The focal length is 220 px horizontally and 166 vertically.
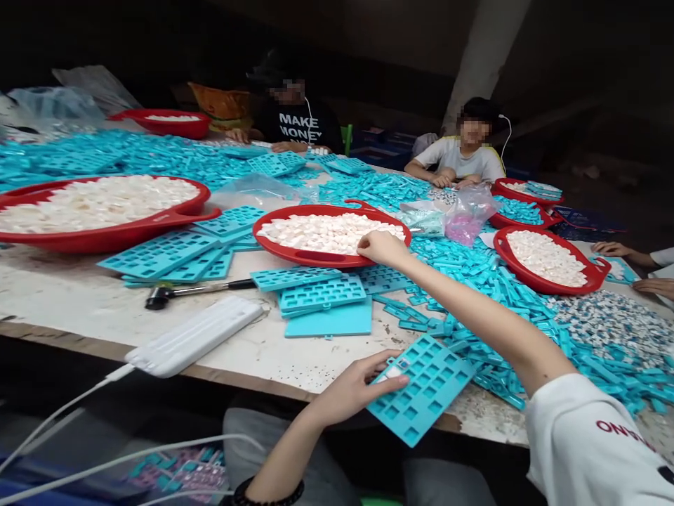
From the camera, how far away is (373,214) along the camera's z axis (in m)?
0.589

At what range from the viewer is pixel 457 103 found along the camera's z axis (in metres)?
1.852

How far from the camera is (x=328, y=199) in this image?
0.862m

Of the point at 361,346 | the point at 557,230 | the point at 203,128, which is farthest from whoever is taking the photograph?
the point at 203,128

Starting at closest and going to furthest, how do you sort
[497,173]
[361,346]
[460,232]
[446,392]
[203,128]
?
[446,392] → [361,346] → [460,232] → [497,173] → [203,128]

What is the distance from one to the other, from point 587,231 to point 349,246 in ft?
3.042

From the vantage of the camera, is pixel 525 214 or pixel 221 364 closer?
pixel 221 364

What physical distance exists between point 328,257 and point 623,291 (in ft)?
2.790

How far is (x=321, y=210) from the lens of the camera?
24.48 inches

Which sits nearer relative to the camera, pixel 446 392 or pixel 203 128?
pixel 446 392

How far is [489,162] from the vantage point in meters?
0.998

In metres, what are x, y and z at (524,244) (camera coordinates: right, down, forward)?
(0.497, -0.033, 0.485)

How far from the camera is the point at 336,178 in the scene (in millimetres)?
1010

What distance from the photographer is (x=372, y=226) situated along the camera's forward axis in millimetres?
562

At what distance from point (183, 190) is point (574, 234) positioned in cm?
124.1

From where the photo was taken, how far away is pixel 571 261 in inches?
17.11

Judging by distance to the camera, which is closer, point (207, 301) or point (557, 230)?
point (207, 301)

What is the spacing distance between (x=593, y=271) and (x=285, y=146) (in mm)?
1439

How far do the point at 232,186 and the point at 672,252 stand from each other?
170.5cm

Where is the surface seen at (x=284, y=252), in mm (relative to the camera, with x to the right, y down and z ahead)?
(-87, -1, 471)

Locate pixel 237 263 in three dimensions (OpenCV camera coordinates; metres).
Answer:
(-0.201, 0.030, 0.598)

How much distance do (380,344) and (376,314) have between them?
0.238 ft

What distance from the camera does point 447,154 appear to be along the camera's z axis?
1.100 m
